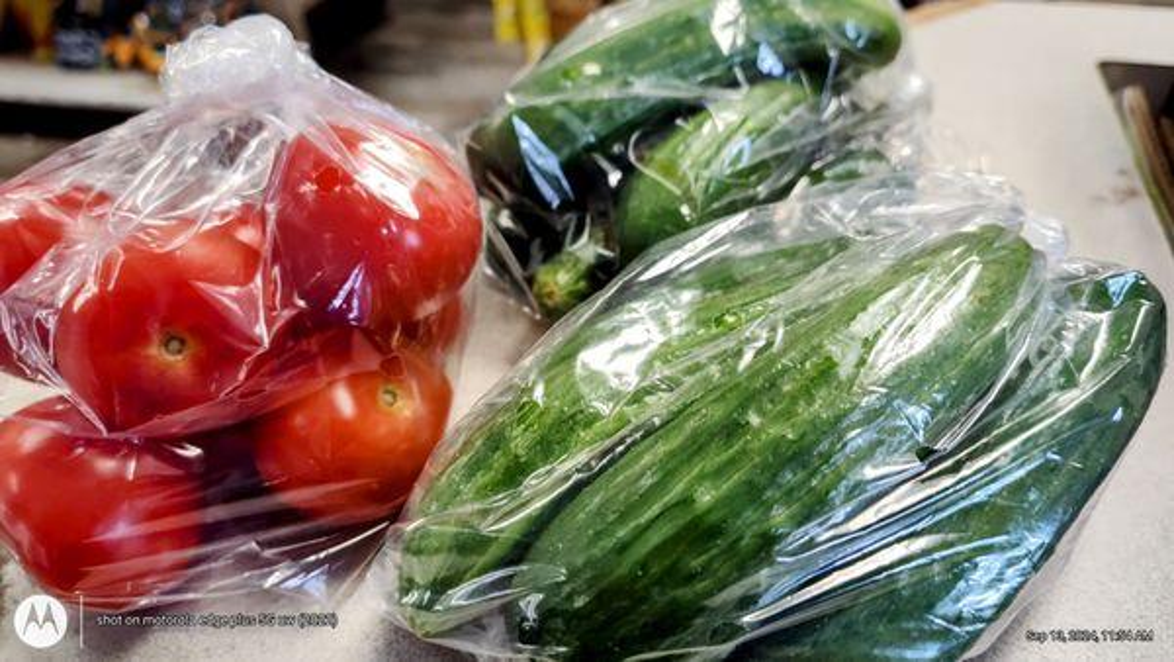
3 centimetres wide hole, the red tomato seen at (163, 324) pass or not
nope

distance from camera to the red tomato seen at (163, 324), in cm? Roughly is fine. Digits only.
38

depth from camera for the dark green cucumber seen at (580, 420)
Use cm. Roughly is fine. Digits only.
38

